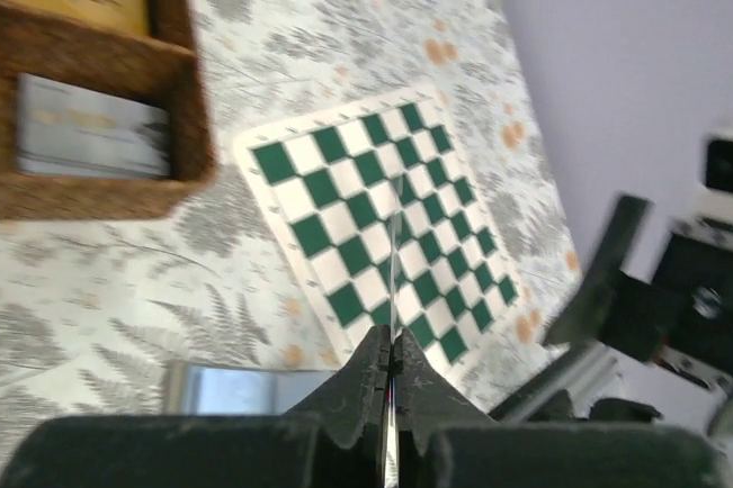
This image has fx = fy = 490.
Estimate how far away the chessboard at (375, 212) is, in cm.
53.4
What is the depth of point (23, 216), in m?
0.29
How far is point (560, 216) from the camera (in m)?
0.83
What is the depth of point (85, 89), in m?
0.33
